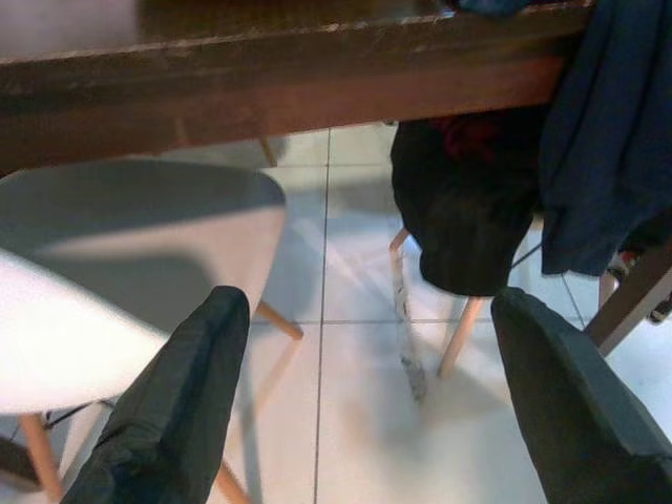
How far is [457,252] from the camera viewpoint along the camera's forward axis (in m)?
0.56

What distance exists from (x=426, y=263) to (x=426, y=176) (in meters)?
0.12

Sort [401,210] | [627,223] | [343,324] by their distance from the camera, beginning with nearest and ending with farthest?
[627,223], [401,210], [343,324]

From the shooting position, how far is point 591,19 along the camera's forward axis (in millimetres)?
238

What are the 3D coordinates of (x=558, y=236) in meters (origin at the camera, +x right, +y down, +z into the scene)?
(0.185, -0.012, 0.362)

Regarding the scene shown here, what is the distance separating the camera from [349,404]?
0.78m

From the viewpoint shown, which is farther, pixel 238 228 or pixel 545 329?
pixel 238 228

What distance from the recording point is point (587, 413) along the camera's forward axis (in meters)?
0.07

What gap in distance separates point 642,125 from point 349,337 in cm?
67.3

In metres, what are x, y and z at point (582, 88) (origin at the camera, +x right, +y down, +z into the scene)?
(0.156, -0.105, 0.275)

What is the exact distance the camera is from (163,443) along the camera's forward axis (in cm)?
6.3

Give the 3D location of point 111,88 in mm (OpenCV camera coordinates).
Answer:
(-118, -84, 220)

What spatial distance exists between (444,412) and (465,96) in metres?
0.63

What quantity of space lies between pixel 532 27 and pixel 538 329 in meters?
0.22

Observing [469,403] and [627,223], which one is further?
[469,403]

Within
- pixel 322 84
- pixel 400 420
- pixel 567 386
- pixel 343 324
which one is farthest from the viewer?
pixel 343 324

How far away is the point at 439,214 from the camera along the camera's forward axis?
556 mm

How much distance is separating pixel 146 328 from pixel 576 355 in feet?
0.78

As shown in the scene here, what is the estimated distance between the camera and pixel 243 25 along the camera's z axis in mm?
211

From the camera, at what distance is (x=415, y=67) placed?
0.25 meters

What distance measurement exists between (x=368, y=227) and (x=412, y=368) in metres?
0.38

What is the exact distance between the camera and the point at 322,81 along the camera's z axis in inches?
9.63
